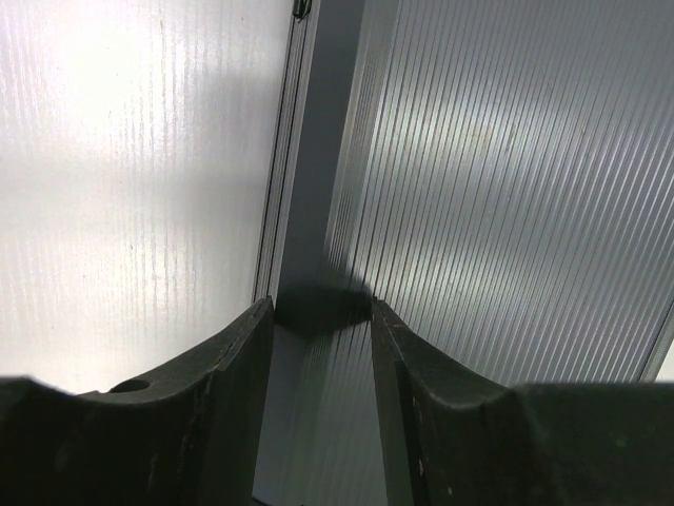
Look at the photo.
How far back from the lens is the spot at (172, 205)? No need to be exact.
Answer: Approximately 213 mm
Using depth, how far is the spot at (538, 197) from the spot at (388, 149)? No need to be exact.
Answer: Approximately 66 mm
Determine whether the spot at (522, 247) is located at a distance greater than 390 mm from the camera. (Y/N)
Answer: N
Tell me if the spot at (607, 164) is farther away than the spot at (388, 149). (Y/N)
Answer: Y
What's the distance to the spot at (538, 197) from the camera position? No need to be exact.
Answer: Approximately 162 mm
